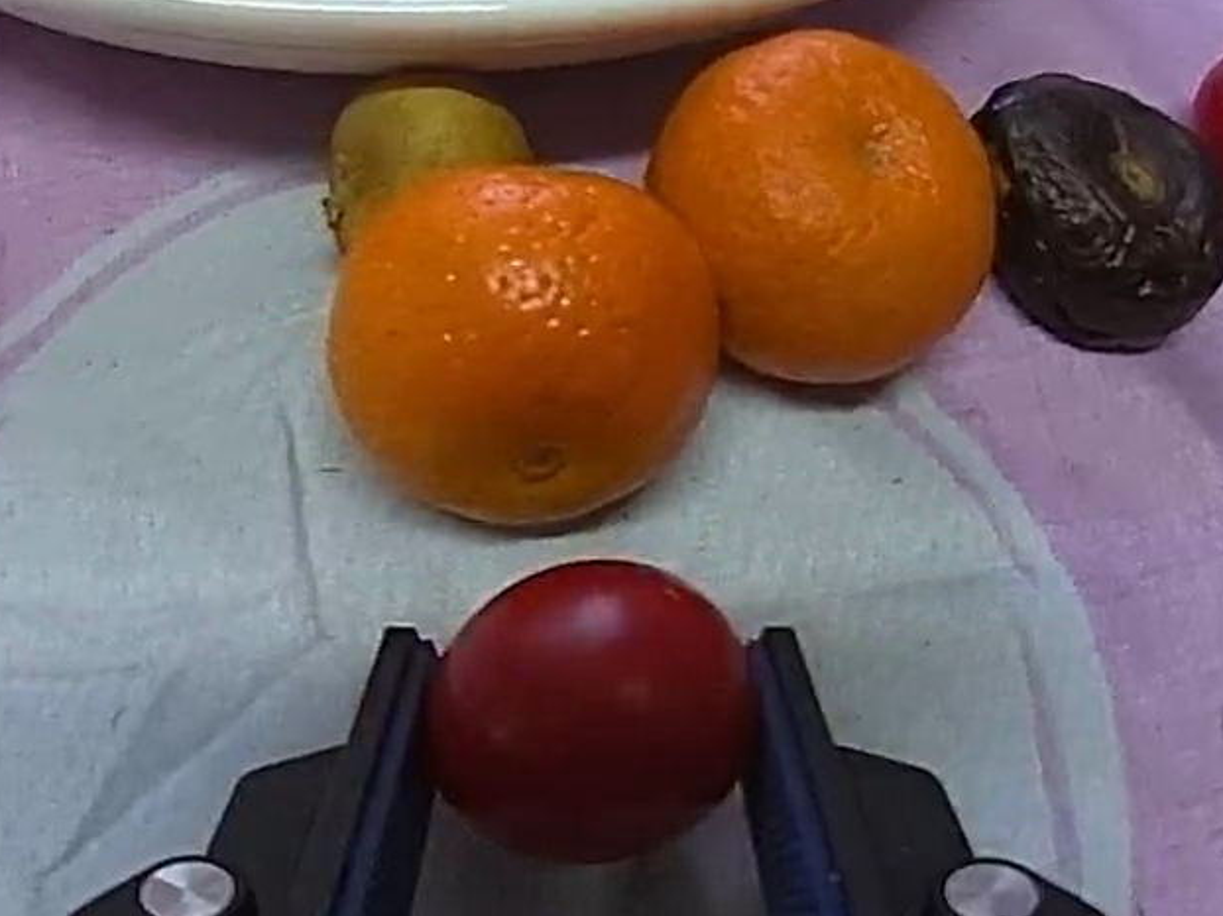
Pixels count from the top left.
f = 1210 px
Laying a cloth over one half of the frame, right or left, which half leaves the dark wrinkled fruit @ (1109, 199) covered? right
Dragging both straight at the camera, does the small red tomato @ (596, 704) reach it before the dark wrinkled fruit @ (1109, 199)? yes
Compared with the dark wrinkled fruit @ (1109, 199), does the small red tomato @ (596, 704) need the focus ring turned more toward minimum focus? yes
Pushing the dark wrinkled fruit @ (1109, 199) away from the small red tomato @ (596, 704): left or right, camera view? right
